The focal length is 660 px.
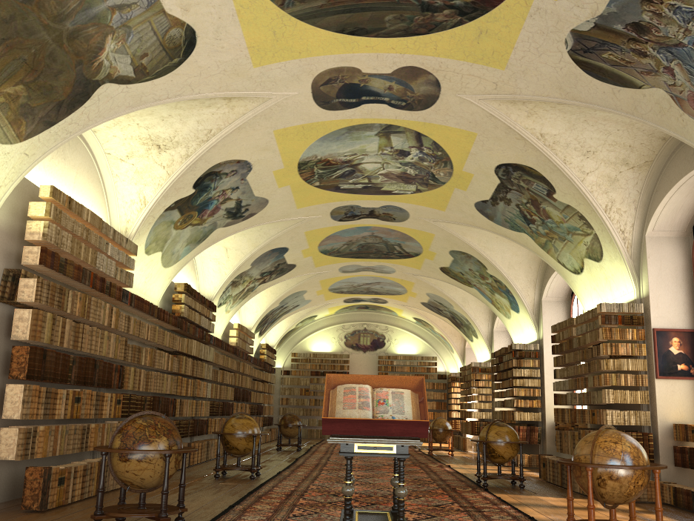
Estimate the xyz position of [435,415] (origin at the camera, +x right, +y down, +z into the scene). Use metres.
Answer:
(5.03, 8.77, 37.02)

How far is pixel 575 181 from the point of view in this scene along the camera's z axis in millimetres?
13414

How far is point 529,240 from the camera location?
1751cm

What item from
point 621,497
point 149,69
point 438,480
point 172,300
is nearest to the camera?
point 621,497

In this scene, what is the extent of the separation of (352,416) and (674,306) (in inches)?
342

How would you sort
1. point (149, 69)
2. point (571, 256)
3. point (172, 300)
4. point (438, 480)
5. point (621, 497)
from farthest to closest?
point (172, 300) > point (571, 256) > point (438, 480) > point (149, 69) > point (621, 497)

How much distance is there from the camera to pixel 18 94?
8.75 meters

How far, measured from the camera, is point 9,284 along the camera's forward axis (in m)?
9.98

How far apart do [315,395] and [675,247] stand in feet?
87.2

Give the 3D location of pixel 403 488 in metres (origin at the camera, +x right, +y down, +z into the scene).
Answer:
(0.66, 2.69, 7.69)

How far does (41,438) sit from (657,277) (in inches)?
463

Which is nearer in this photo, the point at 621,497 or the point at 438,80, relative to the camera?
the point at 621,497

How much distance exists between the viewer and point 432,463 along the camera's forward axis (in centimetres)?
2025

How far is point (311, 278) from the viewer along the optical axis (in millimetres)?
28136

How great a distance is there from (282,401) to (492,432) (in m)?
24.4

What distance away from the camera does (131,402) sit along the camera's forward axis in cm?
1356

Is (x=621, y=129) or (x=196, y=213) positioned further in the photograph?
(x=196, y=213)

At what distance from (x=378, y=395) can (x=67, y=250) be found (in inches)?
230

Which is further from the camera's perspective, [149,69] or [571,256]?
[571,256]

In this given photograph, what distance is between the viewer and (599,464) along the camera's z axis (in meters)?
7.73

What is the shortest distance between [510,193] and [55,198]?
1013 centimetres

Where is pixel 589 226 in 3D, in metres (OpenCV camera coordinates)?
(5.28, -0.74, 14.37)

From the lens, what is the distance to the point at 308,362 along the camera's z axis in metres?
37.9
